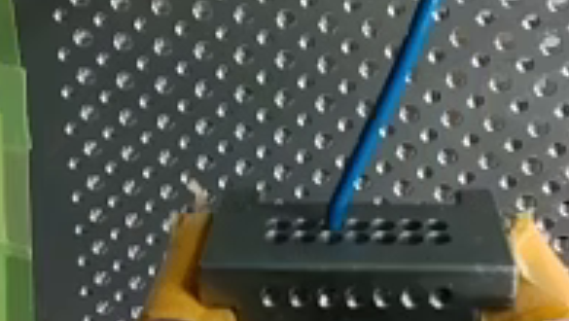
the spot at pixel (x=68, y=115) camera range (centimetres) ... 45.1
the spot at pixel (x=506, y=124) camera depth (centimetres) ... 40.0
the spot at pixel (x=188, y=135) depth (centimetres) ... 44.1
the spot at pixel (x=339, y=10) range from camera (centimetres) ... 39.3
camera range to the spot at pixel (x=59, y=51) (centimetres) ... 43.6
